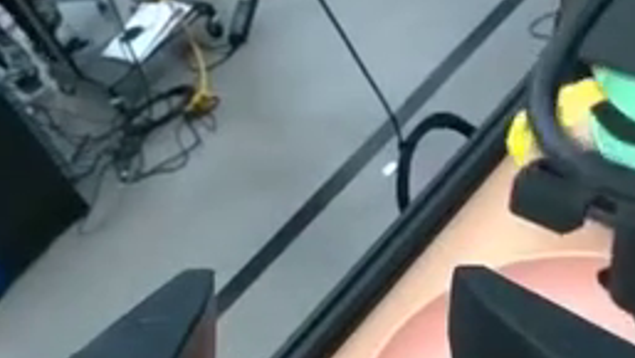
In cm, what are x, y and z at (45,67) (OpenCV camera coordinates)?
(-112.9, -46.1, 323.5)

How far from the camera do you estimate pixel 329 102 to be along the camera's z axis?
8.311ft

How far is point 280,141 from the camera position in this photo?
2485mm

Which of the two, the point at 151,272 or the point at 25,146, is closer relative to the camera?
the point at 151,272

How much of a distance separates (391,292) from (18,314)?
2.092 meters

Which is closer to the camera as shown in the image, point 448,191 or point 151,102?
point 448,191

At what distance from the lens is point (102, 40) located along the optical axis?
3280mm

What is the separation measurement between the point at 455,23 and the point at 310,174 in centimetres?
73.1

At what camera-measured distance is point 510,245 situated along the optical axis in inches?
19.96

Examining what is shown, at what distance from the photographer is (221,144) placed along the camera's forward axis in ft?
8.622

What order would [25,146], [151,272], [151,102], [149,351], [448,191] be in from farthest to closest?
[151,102] → [25,146] → [151,272] → [448,191] → [149,351]

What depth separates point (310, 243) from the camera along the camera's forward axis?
2051 mm

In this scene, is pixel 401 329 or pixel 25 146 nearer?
pixel 401 329

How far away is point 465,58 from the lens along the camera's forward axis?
240.8 cm

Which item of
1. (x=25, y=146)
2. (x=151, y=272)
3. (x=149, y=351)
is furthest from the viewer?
(x=25, y=146)

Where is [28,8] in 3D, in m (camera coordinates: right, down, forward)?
(-1.133, -0.667, 3.042)

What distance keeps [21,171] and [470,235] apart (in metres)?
2.214

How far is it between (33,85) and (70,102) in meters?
0.169

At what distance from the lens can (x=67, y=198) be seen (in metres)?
2.617

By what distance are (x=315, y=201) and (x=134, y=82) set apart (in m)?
1.203

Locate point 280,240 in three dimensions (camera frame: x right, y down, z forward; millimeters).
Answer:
(-102, 162, 2111)

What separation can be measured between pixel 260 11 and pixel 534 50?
4.465 ft

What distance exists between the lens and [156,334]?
0.082m
